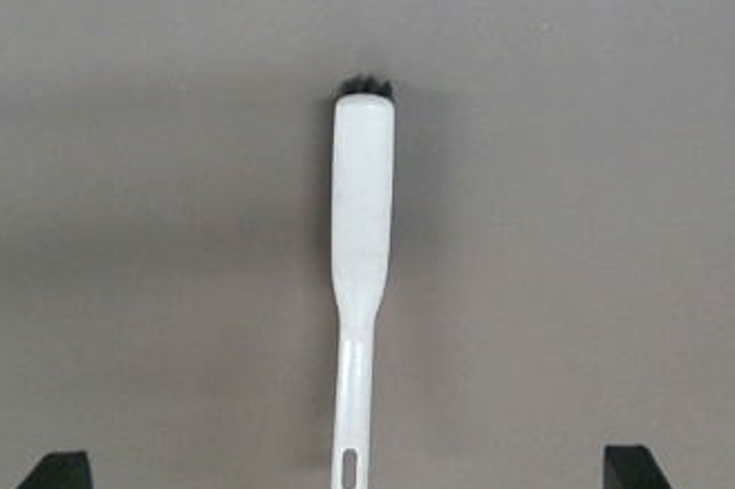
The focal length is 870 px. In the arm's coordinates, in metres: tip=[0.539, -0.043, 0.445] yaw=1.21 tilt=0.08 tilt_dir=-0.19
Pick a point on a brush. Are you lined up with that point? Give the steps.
Brush: pixel (364, 142)
Spot straight below the gripper: (374, 117)
Error right in the image ≈ -0.008 m
Error up in the image ≈ -0.017 m
Image right, in the arm's axes = (cos(yaw), sin(yaw)) = (cos(1.21), sin(1.21)) = (0.353, 0.936)
Image up, in the arm's axes = (-sin(yaw), cos(yaw)) = (-0.936, 0.353)
Move = error right · image right + error up · image up = -0.008 · (0.353, 0.936) + (-0.017) · (-0.936, 0.353) = (0.013, -0.013) m
Goal = tip + move = (0.539, -0.043) + (0.013, -0.013) = (0.552, -0.056) m
Distance to move = √(0.013² + (-0.013)²) = 0.018 m
Lined up (within 0.02 m)? 0.018 < 0.02, so yes
